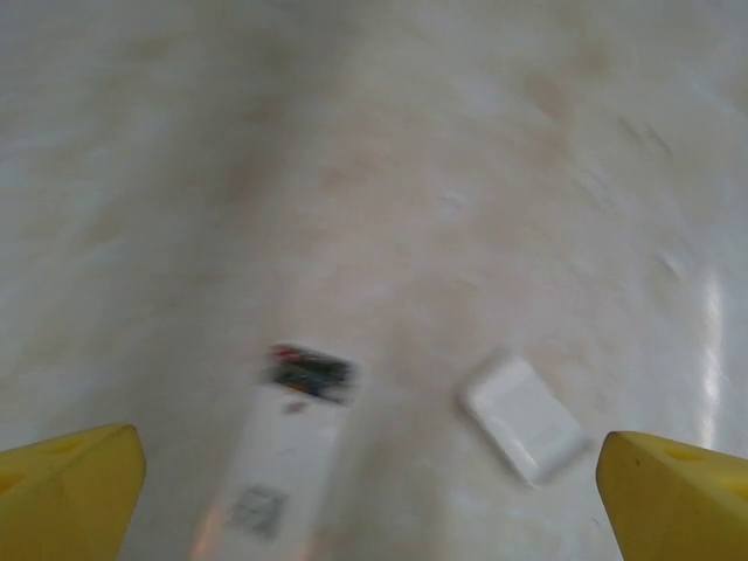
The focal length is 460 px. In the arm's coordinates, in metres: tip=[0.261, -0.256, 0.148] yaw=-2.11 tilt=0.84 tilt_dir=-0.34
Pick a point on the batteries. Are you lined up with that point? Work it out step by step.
Batteries: at (312, 372)
Spot straight below the gripper: (433, 457)
Offset right in the image ≈ -0.058 m
Offset up in the image ≈ 0.041 m
Image right, in the arm's axes = (cos(yaw), sin(yaw)) = (cos(-2.11), sin(-2.11)) = (-0.513, -0.858)
Image up, in the arm's axes = (-sin(yaw), cos(yaw)) = (0.858, -0.513)
Move = offset right × image right + offset up × image up = -0.058 × (-0.513, -0.858) + 0.041 × (0.858, -0.513) = (0.065, 0.029) m
Target = tip + move = (0.261, -0.256) + (0.065, 0.029) = (0.326, -0.227) m
Distance to move = √(0.065² + 0.029²) = 0.071 m
Lined up (within 0.02 m)? 0.071 ≥ 0.02, so no
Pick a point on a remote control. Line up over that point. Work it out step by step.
Remote control: at (282, 462)
Spot straight below the gripper: (433, 457)
Offset right in the image ≈ -0.070 m
Offset up in the image ≈ -0.002 m
Image right, in the arm's axes = (cos(yaw), sin(yaw)) = (cos(-2.11), sin(-2.11)) = (-0.513, -0.858)
Image up, in the arm's axes = (-sin(yaw), cos(yaw)) = (0.858, -0.513)
Move = offset right × image right + offset up × image up = -0.070 × (-0.513, -0.858) + (-0.002) × (0.858, -0.513) = (0.034, 0.061) m
Target = tip + move = (0.261, -0.256) + (0.034, 0.061) = (0.295, -0.195) m
Distance to move = √(0.034² + 0.061²) = 0.070 m
Lined up before the move (within 0.02 m)? 0.070 ≥ 0.02, so no
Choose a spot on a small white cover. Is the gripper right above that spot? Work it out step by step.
Small white cover: at (523, 416)
Spot straight below the gripper: (433, 457)
Offset right in the image ≈ 0.043 m
Offset up in the image ≈ 0.019 m
Image right, in the arm's axes = (cos(yaw), sin(yaw)) = (cos(-2.11), sin(-2.11)) = (-0.513, -0.858)
Image up, in the arm's axes = (-sin(yaw), cos(yaw)) = (0.858, -0.513)
Move = offset right × image right + offset up × image up = 0.043 × (-0.513, -0.858) + 0.019 × (0.858, -0.513) = (-0.006, -0.047) m
Target = tip + move = (0.261, -0.256) + (-0.006, -0.047) = (0.255, -0.303) m
Distance to move = √((-0.006)² + (-0.047)²) = 0.047 m
Lined up (within 0.02 m)? 0.047 ≥ 0.02, so no
